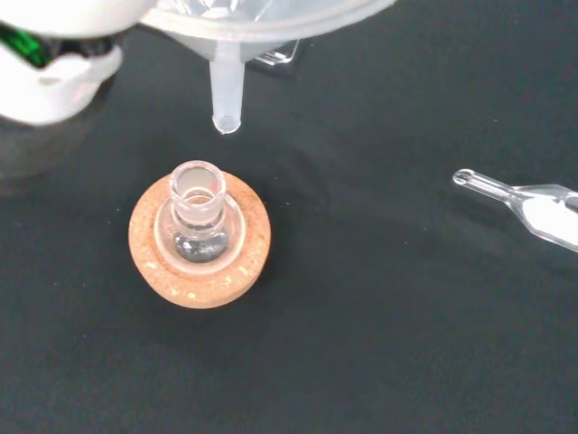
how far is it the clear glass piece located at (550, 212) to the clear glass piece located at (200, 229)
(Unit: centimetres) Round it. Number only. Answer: 24
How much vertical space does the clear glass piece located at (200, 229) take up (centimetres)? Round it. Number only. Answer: 9
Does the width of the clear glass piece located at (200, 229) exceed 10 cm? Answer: No.
